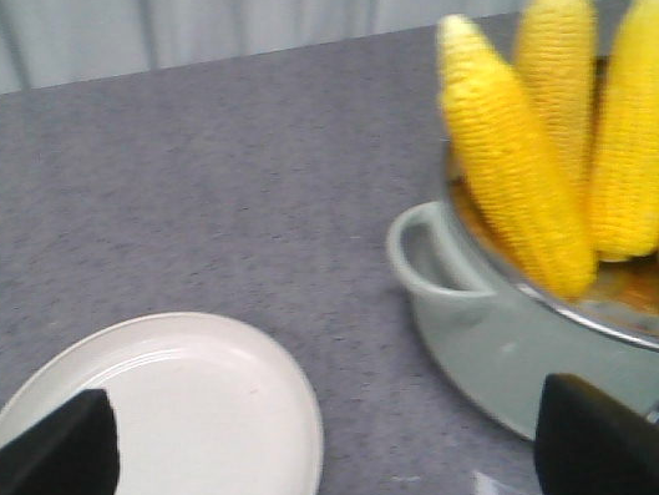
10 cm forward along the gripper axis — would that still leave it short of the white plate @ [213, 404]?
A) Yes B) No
A
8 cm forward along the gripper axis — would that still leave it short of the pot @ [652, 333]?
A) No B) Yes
B
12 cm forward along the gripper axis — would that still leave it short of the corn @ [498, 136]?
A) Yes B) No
A
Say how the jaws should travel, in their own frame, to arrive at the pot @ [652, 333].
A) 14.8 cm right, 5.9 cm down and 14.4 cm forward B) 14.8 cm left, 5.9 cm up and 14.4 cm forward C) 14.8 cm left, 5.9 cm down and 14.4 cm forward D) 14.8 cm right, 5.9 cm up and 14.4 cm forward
A
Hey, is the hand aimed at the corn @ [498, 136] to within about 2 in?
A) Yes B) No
B
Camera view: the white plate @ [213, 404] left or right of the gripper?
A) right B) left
B
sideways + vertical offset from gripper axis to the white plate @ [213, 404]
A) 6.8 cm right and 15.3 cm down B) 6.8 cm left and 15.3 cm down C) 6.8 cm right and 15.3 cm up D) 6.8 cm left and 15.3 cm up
B
